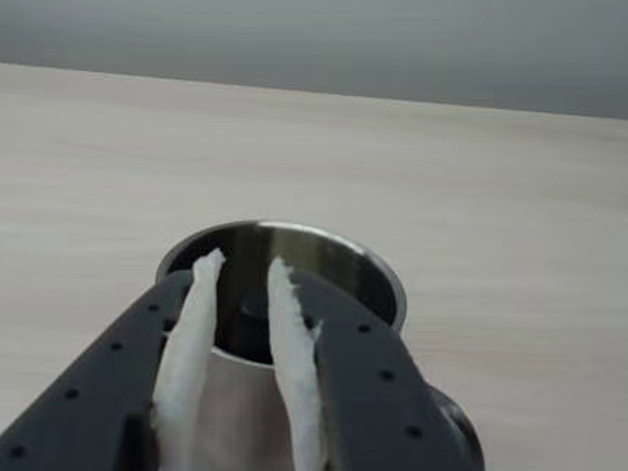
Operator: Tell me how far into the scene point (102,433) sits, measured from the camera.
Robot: 6.8 cm from the camera.
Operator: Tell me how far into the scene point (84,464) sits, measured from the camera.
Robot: 6.3 cm from the camera.
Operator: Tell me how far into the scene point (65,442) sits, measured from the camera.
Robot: 6.6 cm from the camera.
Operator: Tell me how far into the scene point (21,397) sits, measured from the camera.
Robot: 24.1 cm from the camera.
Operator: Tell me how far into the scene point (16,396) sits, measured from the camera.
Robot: 24.0 cm from the camera.
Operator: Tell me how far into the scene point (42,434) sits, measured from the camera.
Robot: 6.7 cm from the camera.
